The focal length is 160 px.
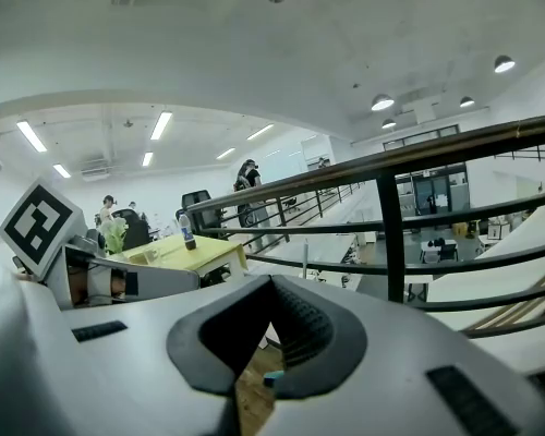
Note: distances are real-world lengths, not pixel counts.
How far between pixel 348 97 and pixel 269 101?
2.664 metres

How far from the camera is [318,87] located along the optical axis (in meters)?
3.104

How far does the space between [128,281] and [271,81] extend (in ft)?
10.311

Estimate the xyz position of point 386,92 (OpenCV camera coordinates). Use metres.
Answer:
(3.109, -3.270, 3.149)

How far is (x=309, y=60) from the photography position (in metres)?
2.384

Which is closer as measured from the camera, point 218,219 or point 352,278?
point 218,219

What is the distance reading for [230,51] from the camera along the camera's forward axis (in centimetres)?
158.4

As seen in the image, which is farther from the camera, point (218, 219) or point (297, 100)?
point (297, 100)

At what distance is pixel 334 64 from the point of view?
2481 mm

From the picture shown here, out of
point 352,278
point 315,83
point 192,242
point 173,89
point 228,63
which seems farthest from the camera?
point 352,278

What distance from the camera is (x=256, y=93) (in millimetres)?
2065

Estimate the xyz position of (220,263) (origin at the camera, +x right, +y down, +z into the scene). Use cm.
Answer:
(-26.2, 23.4, 81.9)

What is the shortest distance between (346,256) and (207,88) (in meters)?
4.767

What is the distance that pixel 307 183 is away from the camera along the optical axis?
0.629 m

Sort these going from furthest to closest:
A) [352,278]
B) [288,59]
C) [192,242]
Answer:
[352,278] → [288,59] → [192,242]

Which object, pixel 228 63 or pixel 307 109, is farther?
pixel 307 109

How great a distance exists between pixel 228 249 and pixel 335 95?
447.5cm

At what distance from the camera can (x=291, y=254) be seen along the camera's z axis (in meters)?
2.277

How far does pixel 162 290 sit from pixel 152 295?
0.035 ft

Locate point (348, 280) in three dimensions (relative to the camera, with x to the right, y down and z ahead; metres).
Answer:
(2.012, 1.708, 4.150)

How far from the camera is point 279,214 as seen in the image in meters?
2.513

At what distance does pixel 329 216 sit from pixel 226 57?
3.423m

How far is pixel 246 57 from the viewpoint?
5.851ft
